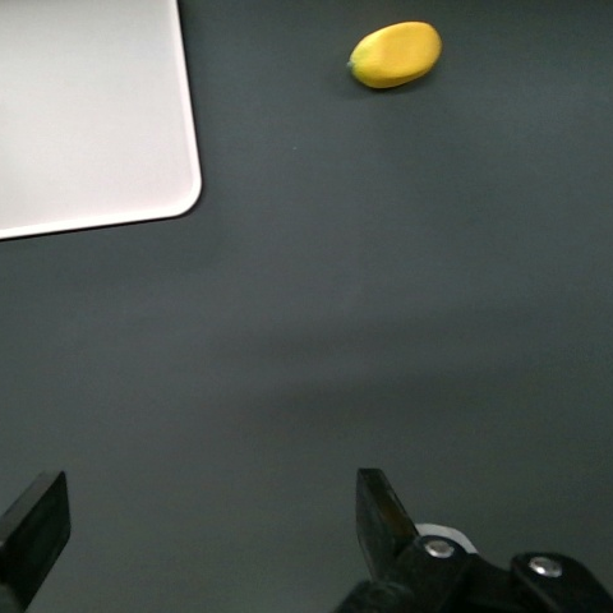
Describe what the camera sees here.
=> A plain dark grey surface fills most of the view, with a yellow, oval, fruit-like object near the top. Part of a pale, flat item with a rounded corner shows at the upper left. Black gripper fingers reach in from the bottom edge.
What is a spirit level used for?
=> It is used to check whether a surface is level or upright.
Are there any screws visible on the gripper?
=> Yes, shiny screw heads can be seen on its black part.
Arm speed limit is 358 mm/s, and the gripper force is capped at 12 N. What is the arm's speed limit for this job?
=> 358 mm/s
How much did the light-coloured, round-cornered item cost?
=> Can't tell from the photo.
Give the two-axis move, ignoring depth, that centers the gripper on the tray seen at <51, 116>. Answer in a sentence.
=> Correction is 175 mm to the left and 188 mm up.
